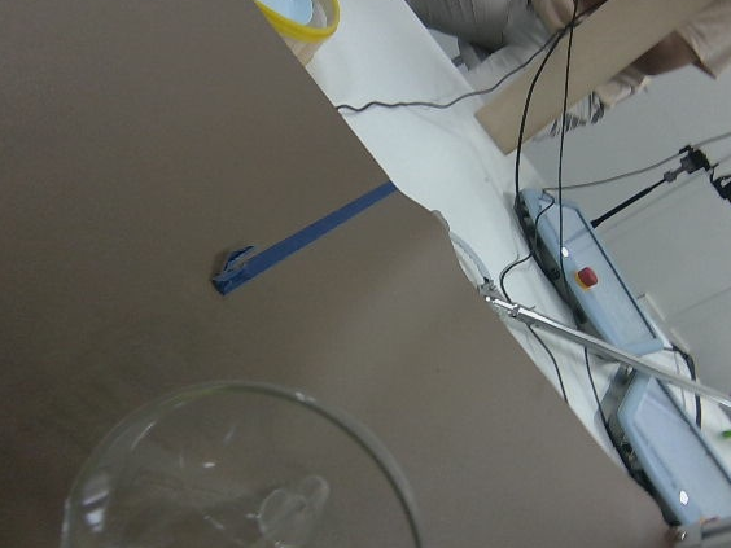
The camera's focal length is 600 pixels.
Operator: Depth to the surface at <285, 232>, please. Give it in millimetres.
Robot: Close to 355 millimetres.
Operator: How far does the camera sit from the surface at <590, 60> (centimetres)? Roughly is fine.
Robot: Depth: 87 centimetres.
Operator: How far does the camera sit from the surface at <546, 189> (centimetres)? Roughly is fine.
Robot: Roughly 101 centimetres.
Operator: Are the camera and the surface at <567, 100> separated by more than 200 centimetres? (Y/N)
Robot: N
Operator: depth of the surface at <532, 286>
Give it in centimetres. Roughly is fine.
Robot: Roughly 82 centimetres from the viewpoint.
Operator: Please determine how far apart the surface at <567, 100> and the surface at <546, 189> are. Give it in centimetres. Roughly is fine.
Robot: Best guess: 16 centimetres.
